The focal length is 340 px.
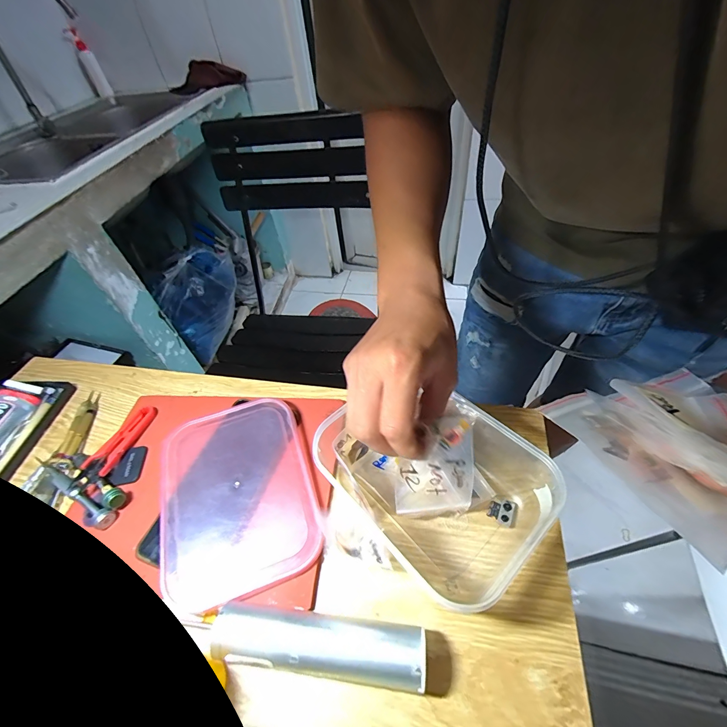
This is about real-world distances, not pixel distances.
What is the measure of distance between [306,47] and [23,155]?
0.880m

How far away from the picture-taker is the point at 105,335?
804 millimetres

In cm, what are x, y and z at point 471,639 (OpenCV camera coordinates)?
(7.7, 19.8, 24.1)

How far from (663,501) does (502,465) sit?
17.0 centimetres

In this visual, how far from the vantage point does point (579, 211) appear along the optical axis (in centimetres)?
29.4

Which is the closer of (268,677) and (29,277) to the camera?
(268,677)

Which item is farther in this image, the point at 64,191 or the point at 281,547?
the point at 64,191

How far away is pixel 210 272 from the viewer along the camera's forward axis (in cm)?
107.1

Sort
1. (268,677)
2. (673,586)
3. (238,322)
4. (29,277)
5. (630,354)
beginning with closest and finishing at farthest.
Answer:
(268,677) < (630,354) < (29,277) < (673,586) < (238,322)

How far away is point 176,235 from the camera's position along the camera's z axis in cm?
155.0

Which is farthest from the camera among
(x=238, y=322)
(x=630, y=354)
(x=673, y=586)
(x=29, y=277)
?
(x=238, y=322)

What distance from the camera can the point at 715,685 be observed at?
2.271 feet

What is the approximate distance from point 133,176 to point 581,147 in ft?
2.853

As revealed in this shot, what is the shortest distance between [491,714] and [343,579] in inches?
4.96

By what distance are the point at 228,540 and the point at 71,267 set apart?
0.670 metres

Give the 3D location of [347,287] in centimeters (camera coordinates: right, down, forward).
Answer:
(-7.7, -37.1, 166.4)

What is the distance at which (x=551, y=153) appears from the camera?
251mm

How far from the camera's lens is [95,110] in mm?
1043

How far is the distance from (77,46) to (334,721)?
1.579 metres

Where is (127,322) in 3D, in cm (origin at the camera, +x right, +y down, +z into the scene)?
(-52.9, -9.2, 75.9)

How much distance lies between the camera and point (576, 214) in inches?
11.92

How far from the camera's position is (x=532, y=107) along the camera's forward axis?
0.224m

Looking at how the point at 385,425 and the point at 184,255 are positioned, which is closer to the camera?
the point at 385,425
